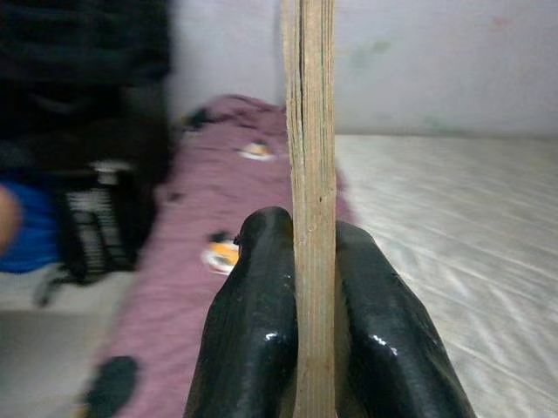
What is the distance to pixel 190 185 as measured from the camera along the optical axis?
87.1 cm

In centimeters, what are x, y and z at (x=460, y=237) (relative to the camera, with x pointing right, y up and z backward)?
(39.6, -6.5, -77.6)

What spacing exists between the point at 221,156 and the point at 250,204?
0.751ft

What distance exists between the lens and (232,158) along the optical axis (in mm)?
978

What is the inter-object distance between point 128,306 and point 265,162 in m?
0.536

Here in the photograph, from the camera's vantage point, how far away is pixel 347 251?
2.80 inches

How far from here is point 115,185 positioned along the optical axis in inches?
40.09

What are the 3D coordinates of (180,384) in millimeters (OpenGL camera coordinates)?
(-127, -223, -441)

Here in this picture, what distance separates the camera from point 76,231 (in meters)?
1.033

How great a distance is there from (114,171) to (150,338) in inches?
24.96

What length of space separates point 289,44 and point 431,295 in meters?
0.635

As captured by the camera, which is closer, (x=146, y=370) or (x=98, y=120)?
(x=146, y=370)

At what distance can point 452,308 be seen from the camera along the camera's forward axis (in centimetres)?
59.4

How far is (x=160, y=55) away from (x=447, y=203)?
0.824 meters

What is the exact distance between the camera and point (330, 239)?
0.229ft

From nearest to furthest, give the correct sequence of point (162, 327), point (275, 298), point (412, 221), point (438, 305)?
point (275, 298) → point (162, 327) → point (438, 305) → point (412, 221)

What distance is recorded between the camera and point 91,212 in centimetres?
102.9

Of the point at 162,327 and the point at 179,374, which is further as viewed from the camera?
the point at 162,327

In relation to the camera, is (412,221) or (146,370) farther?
(412,221)

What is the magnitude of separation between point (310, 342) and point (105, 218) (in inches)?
43.88

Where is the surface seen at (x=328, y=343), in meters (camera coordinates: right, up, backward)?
(0.009, -0.028, -0.072)

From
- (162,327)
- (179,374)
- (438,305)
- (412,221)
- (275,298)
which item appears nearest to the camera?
(275,298)

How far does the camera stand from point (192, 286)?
1.959ft
